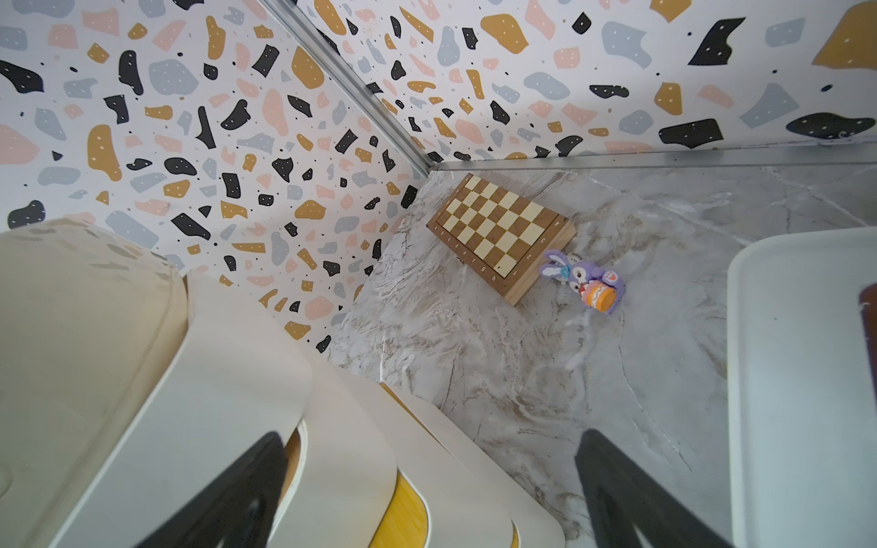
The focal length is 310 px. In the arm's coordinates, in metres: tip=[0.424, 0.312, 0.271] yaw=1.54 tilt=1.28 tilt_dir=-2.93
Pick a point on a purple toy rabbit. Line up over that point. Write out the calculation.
Purple toy rabbit: pixel (583, 281)
Spot straight below the gripper: (632, 522)
Gap right in the picture: about 0.034 m (measured in the arm's xy plane; from this camera angle, the point appears left of the landing spot)
Gap up in the picture: about 0.187 m
Picture right, in the arm's axes = (cos(yaw), sin(yaw)) = (cos(1.54), sin(1.54)) = (0.031, 1.000)
Picture up, in the arm's axes = (-sin(yaw), cos(yaw)) = (-1.000, 0.031)
Move = gap right * picture right + gap up * picture up = 0.034 * (0.031, 1.000) + 0.187 * (-1.000, 0.031) = (-0.186, 0.040) m
New position = tip + move = (0.424, 0.312) + (-0.186, 0.040) = (0.238, 0.352) m
Length of the move = sqrt((-0.186)^2 + 0.040^2) = 0.190 m
Already lined up (within 0.02 m)? 0.190 >= 0.02, so no
